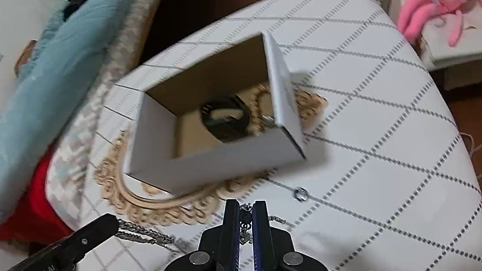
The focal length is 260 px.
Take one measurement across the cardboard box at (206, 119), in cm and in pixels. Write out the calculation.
Physical span ≈ 13.3 cm
Endpoints: (192, 65), (223, 180)
Span in the image = √((223 − 192)² + (180 − 65)²) = 119 px
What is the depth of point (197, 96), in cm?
31.9
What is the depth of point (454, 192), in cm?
15.7
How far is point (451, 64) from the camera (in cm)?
42.7
